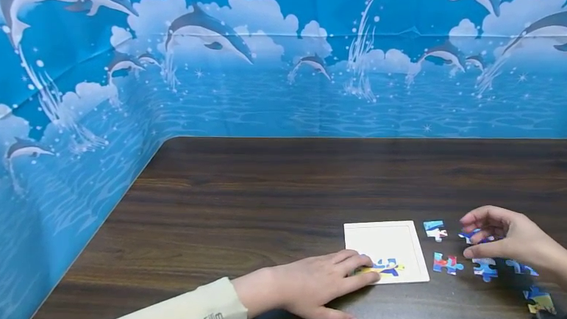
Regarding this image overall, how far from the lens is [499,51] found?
0.526m

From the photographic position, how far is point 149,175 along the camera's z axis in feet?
2.426

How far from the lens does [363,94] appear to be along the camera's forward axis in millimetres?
639

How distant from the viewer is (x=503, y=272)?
1.462ft

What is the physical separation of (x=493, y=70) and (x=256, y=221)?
494 mm

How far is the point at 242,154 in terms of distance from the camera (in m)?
0.750

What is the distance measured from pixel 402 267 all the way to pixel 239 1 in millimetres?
518

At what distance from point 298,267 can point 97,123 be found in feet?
1.441

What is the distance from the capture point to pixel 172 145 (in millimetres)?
833

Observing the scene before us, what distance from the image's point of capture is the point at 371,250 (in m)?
0.504

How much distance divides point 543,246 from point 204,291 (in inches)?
14.50

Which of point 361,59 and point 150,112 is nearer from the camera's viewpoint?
point 361,59

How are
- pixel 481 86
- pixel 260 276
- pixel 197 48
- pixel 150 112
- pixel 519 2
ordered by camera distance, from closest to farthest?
pixel 260 276 → pixel 519 2 → pixel 481 86 → pixel 197 48 → pixel 150 112

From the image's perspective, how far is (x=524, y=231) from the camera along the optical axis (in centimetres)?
37.3

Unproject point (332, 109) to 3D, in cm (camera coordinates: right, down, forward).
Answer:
(9.8, -11.0, 67.7)

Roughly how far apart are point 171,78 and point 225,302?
0.506 metres

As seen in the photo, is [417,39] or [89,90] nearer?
[417,39]

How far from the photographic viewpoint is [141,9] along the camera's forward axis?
2.008ft

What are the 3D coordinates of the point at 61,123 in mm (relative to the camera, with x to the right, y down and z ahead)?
(-328, -61, 564)

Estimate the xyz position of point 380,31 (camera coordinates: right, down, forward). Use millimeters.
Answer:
(160, -236, 549)

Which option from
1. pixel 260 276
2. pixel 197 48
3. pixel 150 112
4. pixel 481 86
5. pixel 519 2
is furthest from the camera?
pixel 150 112

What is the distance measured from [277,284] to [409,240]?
8.64 inches

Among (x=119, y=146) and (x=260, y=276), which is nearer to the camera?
(x=260, y=276)
